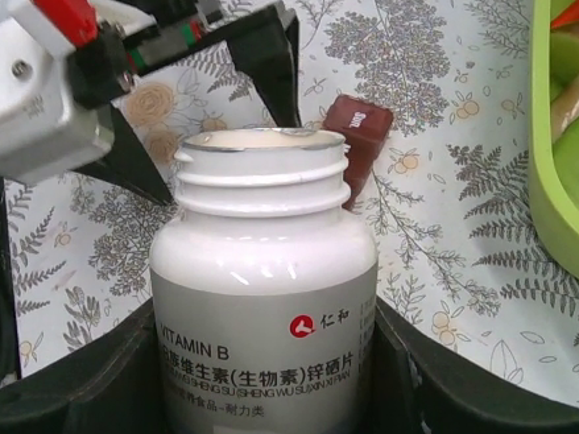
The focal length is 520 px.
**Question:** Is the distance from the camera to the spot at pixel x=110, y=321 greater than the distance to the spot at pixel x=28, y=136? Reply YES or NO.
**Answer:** YES.

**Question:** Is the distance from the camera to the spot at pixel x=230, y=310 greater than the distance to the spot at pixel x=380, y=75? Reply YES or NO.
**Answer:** NO.

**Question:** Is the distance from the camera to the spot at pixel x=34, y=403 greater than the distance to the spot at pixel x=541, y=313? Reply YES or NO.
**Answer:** NO.

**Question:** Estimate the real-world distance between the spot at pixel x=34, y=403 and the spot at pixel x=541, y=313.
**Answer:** They're about 28.2 cm apart.

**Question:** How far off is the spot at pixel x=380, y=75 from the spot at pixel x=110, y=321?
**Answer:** It comes to 24.6 cm.

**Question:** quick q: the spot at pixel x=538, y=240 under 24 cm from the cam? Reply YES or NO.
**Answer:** NO.

